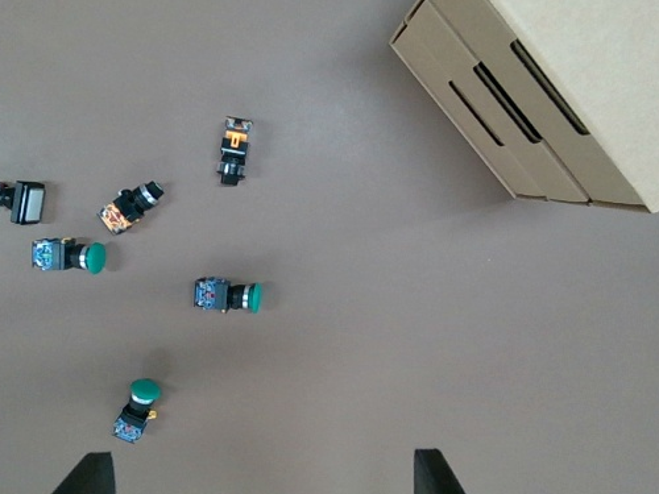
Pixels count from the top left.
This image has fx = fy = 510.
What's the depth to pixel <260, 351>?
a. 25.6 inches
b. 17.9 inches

a. 25.6 inches

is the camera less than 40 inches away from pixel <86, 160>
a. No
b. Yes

b. Yes

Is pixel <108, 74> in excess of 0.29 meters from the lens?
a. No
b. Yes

b. Yes

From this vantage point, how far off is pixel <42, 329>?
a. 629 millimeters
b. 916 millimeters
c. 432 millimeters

a. 629 millimeters

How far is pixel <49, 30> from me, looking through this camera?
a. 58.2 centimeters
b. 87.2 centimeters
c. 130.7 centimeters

a. 58.2 centimeters

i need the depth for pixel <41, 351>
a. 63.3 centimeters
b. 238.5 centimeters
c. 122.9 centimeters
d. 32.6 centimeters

a. 63.3 centimeters

